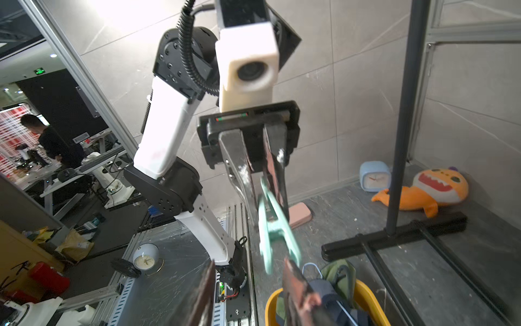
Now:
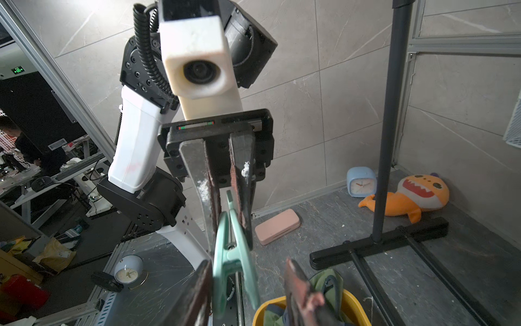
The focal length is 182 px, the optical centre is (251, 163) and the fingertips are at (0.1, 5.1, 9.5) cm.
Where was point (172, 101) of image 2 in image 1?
[201, 91]
